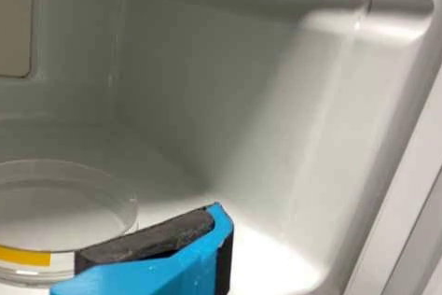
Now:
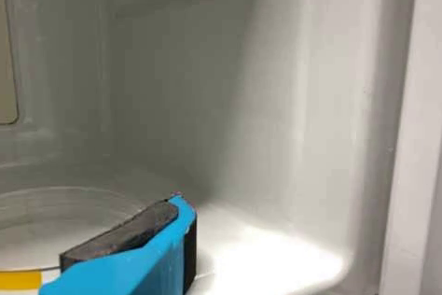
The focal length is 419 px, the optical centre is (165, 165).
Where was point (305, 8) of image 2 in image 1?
[339, 61]
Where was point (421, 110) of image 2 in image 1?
[414, 176]
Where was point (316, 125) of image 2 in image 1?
[324, 161]
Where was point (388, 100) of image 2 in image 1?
[389, 159]
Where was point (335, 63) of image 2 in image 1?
[353, 116]
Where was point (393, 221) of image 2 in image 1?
[368, 251]
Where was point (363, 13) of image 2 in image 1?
[388, 86]
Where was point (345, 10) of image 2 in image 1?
[374, 77]
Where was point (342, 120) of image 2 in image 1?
[348, 165]
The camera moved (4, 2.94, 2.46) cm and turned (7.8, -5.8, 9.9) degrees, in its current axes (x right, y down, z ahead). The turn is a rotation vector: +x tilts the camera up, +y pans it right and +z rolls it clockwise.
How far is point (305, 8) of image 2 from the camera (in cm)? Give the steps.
Same point in image 1: (339, 61)
Lens distortion: small
Corrected for the turn = (339, 61) rotated by (-7.8, 5.8, -9.9) degrees = (368, 84)
Parallax in y = 84 - 8 = 76 px
Pixels from centre = 84 - 165 = -81 px
Depth = (focal length * move down - pixels from centre * move ahead) / parallax = (419 * 2.94 - (-81) * 2.46) / 76 = (1231.86 - (-199.26)) / 76 = 1431.12 / 76 = 18.8 cm
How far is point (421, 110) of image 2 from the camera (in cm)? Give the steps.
Same point in image 1: (414, 176)
Lens distortion: small
Corrected for the turn = (414, 176) rotated by (-7.8, 5.8, -9.9) degrees = (480, 186)
Parallax in y = 186 - 110 = 76 px
Pixels from centre = 186 - 165 = 21 px
Depth = (focal length * move down - pixels from centre * move ahead) / parallax = (419 * 2.94 - 21 * 2.46) / 76 = (1231.86 - 51.66) / 76 = 1180.2 / 76 = 15.5 cm
